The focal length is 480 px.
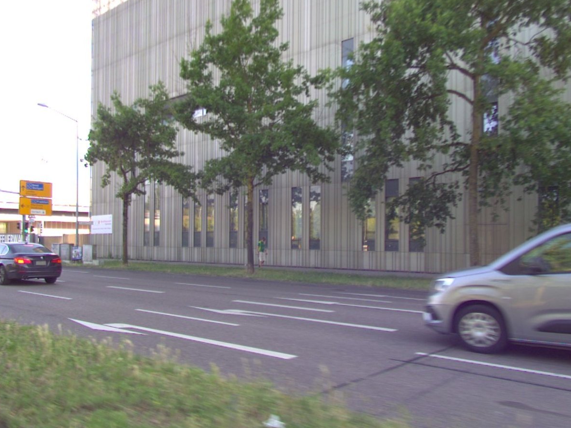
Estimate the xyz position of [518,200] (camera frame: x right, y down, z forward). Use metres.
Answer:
(8.71, -0.50, 18.77)

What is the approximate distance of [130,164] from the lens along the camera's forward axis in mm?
28675

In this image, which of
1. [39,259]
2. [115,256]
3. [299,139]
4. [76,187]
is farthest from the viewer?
[115,256]

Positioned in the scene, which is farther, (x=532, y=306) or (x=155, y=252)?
(x=155, y=252)

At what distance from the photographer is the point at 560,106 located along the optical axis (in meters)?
12.5

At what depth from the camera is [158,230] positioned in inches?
1453

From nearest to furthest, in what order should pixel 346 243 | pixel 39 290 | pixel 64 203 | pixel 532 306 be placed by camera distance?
1. pixel 532 306
2. pixel 39 290
3. pixel 346 243
4. pixel 64 203

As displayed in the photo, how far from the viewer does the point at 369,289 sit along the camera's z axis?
1664 centimetres

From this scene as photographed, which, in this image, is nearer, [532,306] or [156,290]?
[532,306]

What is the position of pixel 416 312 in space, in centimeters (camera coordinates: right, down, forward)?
(296, 218, 1106)

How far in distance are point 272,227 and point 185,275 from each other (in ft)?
27.9

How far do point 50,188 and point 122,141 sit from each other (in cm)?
1370

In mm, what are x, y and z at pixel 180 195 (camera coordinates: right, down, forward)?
(-6613, -1126, 29793)

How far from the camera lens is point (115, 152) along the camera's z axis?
96.9 feet

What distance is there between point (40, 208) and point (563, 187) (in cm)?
3393

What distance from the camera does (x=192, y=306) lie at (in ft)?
35.9

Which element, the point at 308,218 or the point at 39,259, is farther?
the point at 308,218

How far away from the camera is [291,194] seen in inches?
1148

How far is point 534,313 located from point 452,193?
549 inches

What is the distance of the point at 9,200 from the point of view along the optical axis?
228ft

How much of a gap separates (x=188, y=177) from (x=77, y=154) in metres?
8.87

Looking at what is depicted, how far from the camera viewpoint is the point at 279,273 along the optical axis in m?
24.4

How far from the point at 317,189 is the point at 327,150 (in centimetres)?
611
